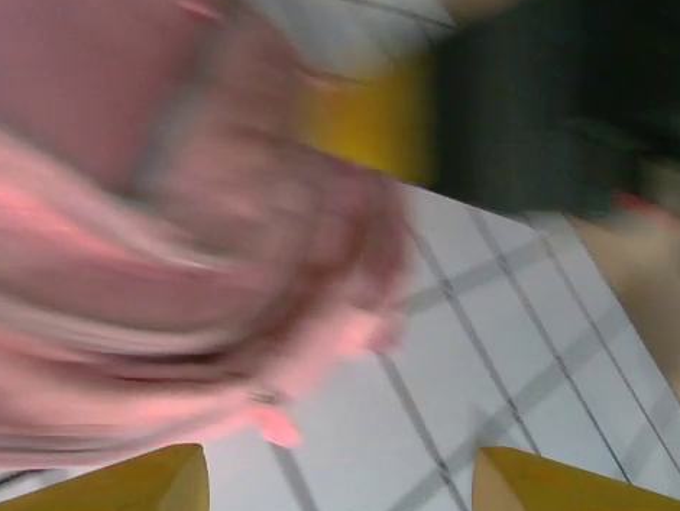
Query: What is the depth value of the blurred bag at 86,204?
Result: The image puts the blurred bag at 86,204 at a depth of 18.4 cm.
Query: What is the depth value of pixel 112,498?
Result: The image puts pixel 112,498 at a depth of 7.1 cm.
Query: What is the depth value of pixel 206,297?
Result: The image puts pixel 206,297 at a depth of 21.4 cm.
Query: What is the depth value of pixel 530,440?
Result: The image puts pixel 530,440 at a depth of 41.3 cm.
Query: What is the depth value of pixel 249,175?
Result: The image puts pixel 249,175 at a depth of 24.6 cm.
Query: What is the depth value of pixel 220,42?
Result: The image puts pixel 220,42 at a depth of 27.5 cm.
